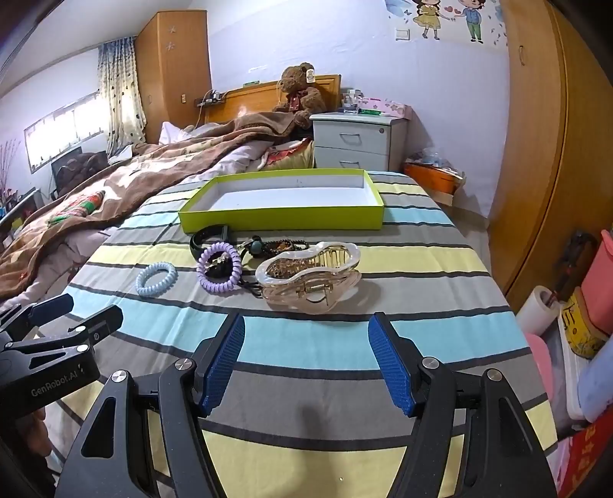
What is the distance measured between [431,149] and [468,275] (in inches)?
49.70

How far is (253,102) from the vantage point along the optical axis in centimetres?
158.5

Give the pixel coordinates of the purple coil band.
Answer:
(219,268)

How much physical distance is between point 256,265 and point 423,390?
20.9 centimetres

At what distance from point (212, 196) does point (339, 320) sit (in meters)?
0.328

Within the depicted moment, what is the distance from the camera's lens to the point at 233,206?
36.3 cm

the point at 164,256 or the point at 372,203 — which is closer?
the point at 164,256

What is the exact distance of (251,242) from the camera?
241mm

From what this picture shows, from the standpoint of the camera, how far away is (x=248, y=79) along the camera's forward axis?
156.7 cm

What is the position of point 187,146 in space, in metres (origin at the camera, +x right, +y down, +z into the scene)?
(-0.711, -0.669, 1.187)

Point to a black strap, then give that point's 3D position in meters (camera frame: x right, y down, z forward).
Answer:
(209, 236), at (-0.129, -0.029, 0.300)

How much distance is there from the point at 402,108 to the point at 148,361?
54.63 inches

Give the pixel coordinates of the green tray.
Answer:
[284,220]

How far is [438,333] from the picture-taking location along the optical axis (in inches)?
6.49

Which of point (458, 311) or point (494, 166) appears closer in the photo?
point (458, 311)

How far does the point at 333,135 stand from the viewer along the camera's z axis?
1013 mm

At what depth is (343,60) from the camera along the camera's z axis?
112.8 cm

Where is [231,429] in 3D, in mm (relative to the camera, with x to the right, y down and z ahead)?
(-47, 111, 117)

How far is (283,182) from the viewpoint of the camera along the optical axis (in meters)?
0.408

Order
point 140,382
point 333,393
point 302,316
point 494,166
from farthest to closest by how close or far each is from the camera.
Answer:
point 494,166, point 302,316, point 333,393, point 140,382
